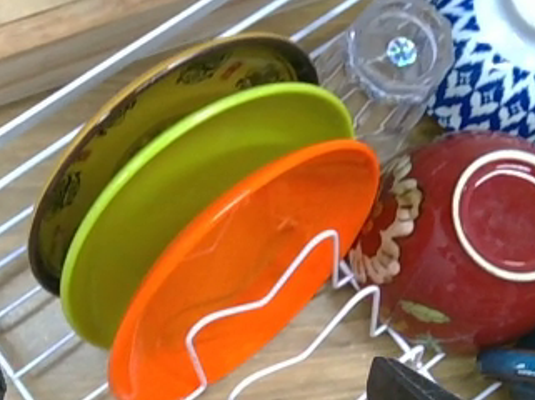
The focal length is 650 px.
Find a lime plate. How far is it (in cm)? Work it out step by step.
Pixel: (174, 175)
Endpoints: (62, 303), (313, 85)
Span in pixels = √((313 - 62)² + (303 - 85)²) = 332 px
Physical span ≈ 12.8 cm
Distance = focal length · physical span / span in pixels = 650 · 12.8 / 332 = 25.1 cm
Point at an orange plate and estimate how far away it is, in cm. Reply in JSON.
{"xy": [240, 267], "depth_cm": 27.1}
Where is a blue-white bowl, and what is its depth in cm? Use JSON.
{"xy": [515, 9], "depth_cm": 31.0}
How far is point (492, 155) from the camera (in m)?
0.289
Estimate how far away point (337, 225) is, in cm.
30.8
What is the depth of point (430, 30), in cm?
28.9
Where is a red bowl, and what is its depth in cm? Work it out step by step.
Pixel: (499, 234)
Endpoints: (420, 148), (521, 334)
Span in pixels = √((521 - 420)² + (334 - 148)²) = 212 px
Physical span ≈ 9.9 cm
Distance = focal length · physical span / span in pixels = 650 · 9.9 / 212 = 30.4 cm
